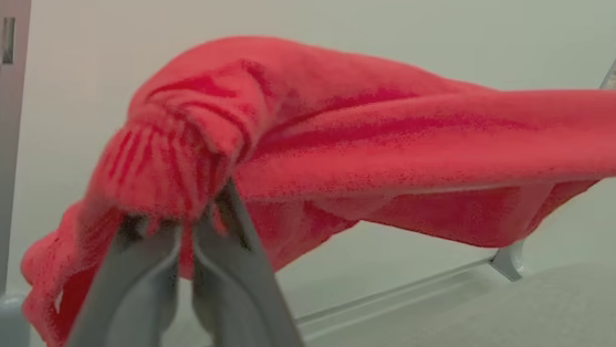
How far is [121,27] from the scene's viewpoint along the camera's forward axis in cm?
37.7

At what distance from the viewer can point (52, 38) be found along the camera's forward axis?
0.35 m

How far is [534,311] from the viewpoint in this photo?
1.718ft

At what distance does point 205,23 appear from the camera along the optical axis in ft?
1.39

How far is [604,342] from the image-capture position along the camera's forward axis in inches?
19.92

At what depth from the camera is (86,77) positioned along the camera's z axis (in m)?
0.38

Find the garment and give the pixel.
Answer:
(402, 137)

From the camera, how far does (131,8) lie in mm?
374

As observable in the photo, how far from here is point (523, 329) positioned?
493 millimetres

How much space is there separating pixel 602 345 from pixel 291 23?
363mm

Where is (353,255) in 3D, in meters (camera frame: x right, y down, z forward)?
(0.057, 0.110, 0.772)

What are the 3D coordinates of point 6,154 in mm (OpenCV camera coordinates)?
(-224, -13, 368)
